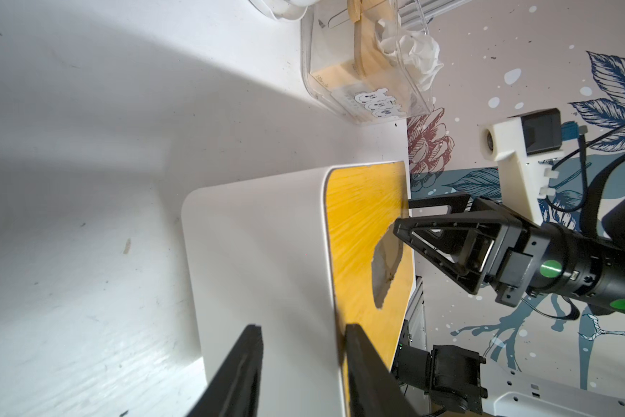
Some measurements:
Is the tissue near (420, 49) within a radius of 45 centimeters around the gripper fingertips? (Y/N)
Y

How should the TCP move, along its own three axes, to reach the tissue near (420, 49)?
11.1 centimeters right; 10.4 centimeters up; 20.6 centimeters forward

